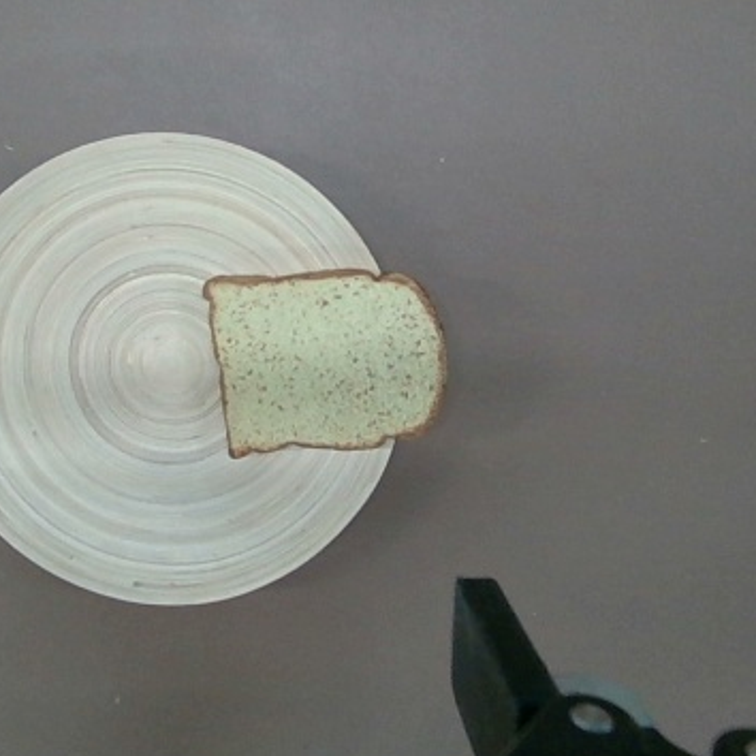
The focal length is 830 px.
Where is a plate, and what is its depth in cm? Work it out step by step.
Position in the image: (139, 366)
Endpoints: (133, 135), (175, 605)
Size in the image = √((175 − 133)² + (605 − 135)²) = 472 px
True size ≈ 30.1 cm
Depth = focal length × true size ÷ size in the image = 830 × 30.1 ÷ 472 = 52.9 cm
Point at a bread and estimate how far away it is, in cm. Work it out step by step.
Position in the image: (327, 361)
Endpoints: (221, 367), (445, 352)
Size in the image = √((445 − 221)² + (367 − 352)²) = 225 px
True size ≈ 14.0 cm
Depth = focal length × true size ÷ size in the image = 830 × 14.0 ÷ 225 = 51.6 cm
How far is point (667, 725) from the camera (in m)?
0.57
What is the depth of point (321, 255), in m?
0.51
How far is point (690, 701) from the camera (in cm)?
56.6
